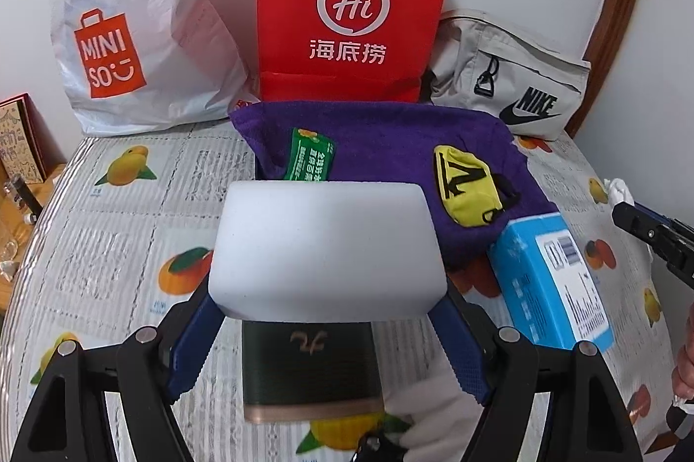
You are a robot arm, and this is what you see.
> If this were one lens of a stereo pair, which would show the larger disparity between left and right images: the orange logo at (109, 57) or the white rounded foam block at (300, 252)?
(a) the orange logo
(b) the white rounded foam block
(b) the white rounded foam block
> In a nearest-first ordering of the white rounded foam block at (300, 252) and the orange logo by distance from the camera, would placing the orange logo second be correct or wrong?
(a) wrong
(b) correct
(b) correct
> In a copy of this image mirrored left-to-right, is the white rounded foam block at (300, 252) to the left or right of the orange logo?
(a) left
(b) right
(a) left
> When the wrist drifts left in the image from above the orange logo, is it going toward or away from the white rounded foam block at (300, 252)?
(a) away from
(b) toward
(a) away from
